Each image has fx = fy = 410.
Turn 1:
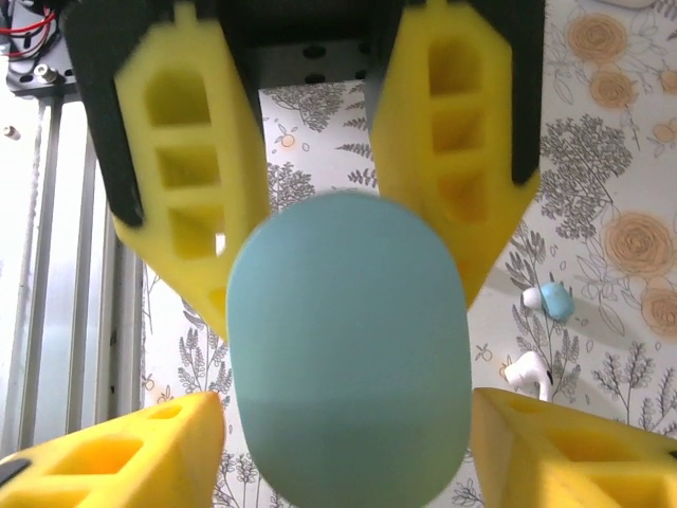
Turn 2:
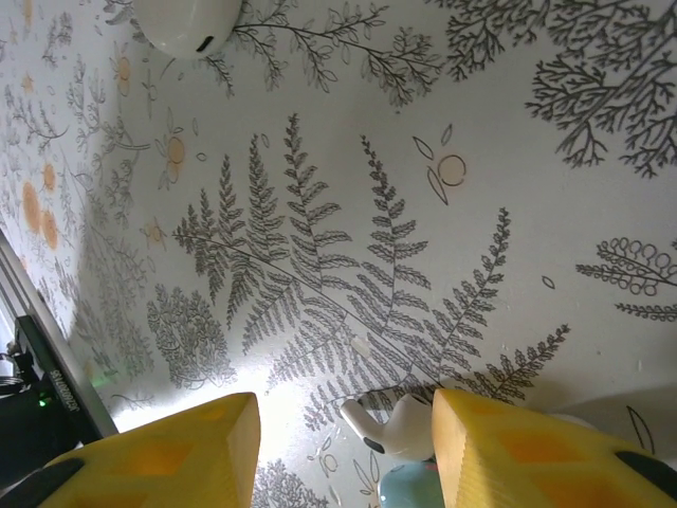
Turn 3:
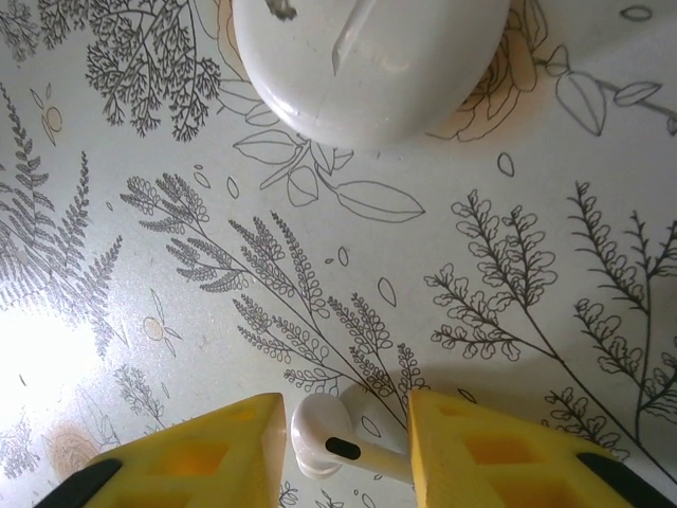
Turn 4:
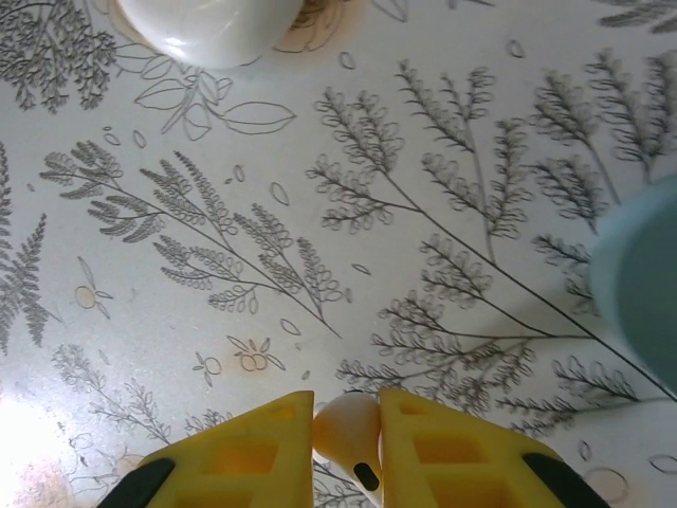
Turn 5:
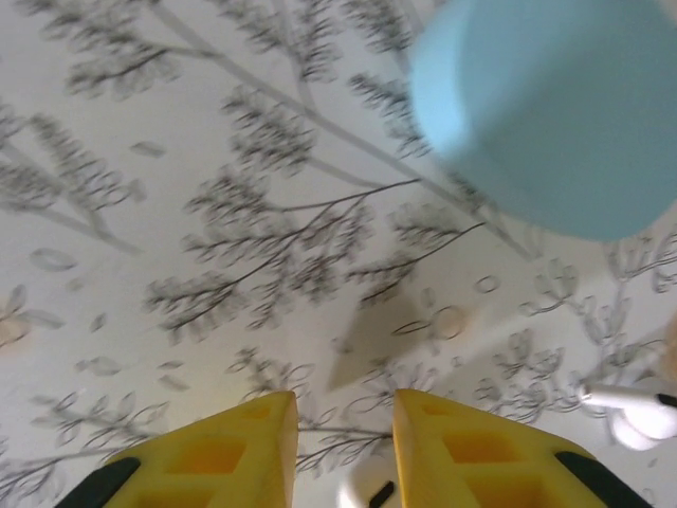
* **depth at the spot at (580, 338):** 4.6 inches.
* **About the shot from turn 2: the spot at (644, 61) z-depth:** 2.9 inches.
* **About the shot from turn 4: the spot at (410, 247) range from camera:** 4.0 inches.
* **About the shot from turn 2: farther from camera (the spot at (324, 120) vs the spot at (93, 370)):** The spot at (93, 370).
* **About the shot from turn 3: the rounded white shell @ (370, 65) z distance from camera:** 2.6 inches.
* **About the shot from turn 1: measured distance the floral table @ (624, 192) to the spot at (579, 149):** 1.5 inches.
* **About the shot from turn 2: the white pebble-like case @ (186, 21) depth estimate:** 5.2 inches.
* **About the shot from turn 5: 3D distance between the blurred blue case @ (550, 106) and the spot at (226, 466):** 3.3 inches.
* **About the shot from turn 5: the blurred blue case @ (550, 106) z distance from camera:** 2.7 inches.
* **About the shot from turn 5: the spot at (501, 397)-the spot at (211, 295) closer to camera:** The spot at (211, 295).
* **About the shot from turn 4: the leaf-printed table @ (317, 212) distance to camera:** 4.2 inches.
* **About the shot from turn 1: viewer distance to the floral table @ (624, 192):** 10.0 inches.
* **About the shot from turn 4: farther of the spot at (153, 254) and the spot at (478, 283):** The spot at (153, 254).
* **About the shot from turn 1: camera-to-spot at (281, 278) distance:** 2.6 inches.
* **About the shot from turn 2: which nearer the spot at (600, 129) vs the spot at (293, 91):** The spot at (600, 129).
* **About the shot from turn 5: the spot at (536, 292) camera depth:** 4.3 inches.
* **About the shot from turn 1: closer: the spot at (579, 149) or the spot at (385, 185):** The spot at (385, 185).
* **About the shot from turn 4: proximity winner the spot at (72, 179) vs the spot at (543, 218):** The spot at (543, 218).
